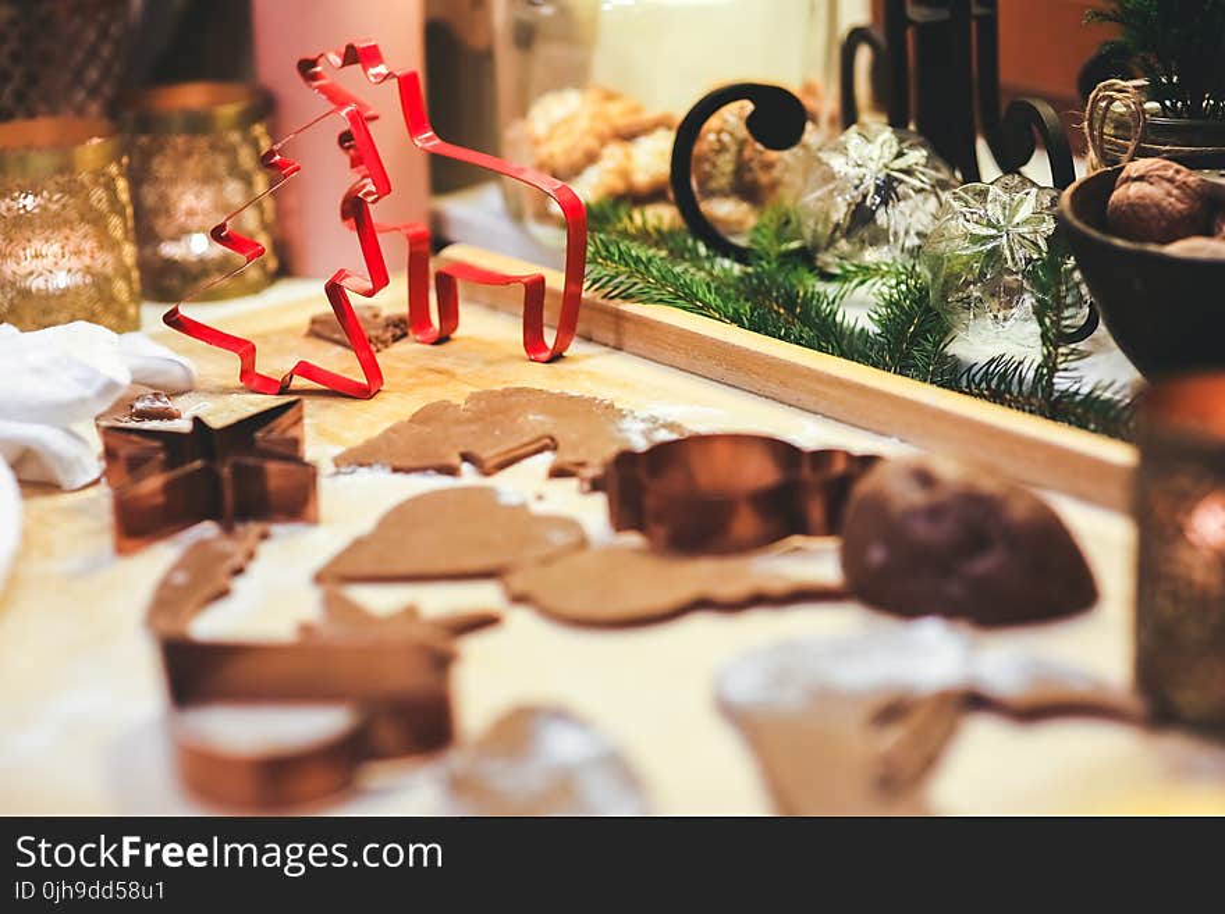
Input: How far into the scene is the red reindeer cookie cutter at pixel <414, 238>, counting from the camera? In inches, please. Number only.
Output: 34.0
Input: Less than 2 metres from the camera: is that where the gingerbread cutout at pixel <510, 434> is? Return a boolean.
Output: True
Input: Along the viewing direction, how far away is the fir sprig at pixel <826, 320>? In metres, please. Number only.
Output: 0.849
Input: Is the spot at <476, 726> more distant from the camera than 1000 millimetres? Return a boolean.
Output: False
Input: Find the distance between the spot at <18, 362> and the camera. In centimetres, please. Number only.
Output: 76.2
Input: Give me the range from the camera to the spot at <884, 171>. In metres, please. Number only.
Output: 0.901
